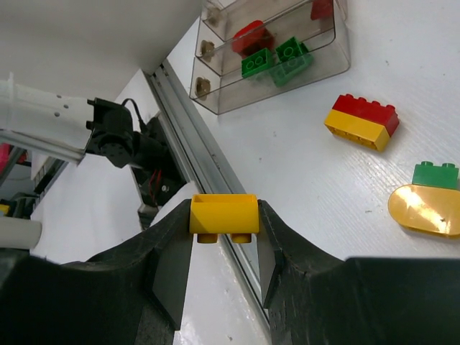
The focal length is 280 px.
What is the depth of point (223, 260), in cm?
38.1
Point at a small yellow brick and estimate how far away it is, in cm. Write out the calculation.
Location: (223, 216)
Endpoints: (224, 194), (224, 233)
Span in the image = 233 - 194 = 39 px
Actual span ~ 1.8 cm
Distance = focal length * actual span / span in the image = 280 * 1.8 / 39 = 12.9 cm
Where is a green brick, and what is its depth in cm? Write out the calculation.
Location: (435, 175)
Endpoints: (434, 186), (436, 165)
Span in the image = sqrt((436 - 434)**2 + (186 - 165)**2) = 21 px
Actual span ~ 1.8 cm
Distance = focal length * actual span / span in the image = 280 * 1.8 / 21 = 24.0 cm
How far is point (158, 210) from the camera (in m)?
0.51
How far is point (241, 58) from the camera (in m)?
0.48
